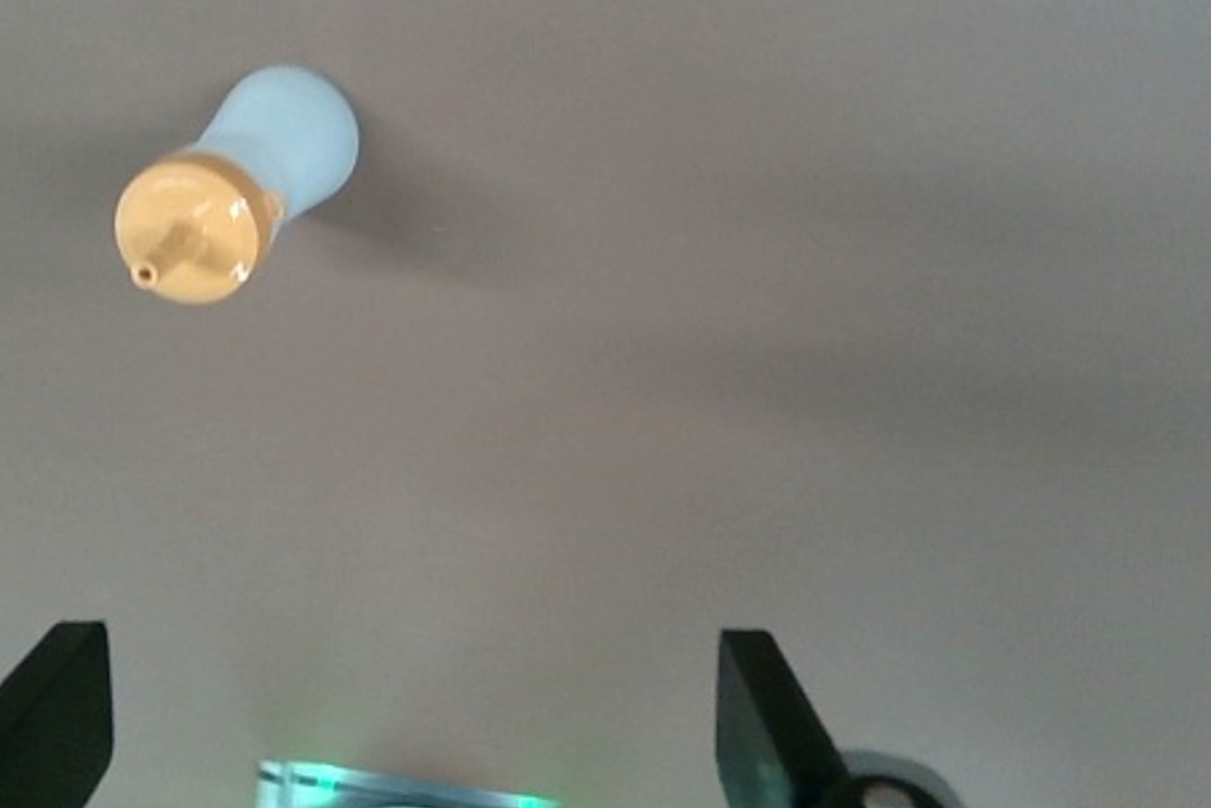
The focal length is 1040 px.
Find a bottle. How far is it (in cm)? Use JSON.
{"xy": [201, 215], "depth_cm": 36.5}
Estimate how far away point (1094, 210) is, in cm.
50.9
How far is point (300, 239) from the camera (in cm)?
53.8
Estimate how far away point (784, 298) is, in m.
0.535
